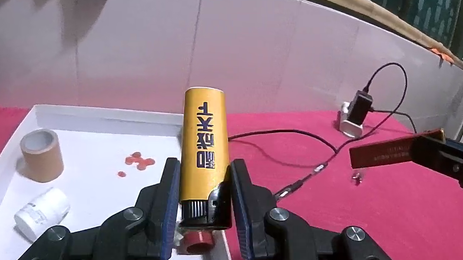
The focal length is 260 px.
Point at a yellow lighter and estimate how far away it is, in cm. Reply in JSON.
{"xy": [205, 159], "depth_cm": 11.8}
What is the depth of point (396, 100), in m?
0.718
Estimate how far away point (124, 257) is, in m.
0.061
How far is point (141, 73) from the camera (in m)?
0.426
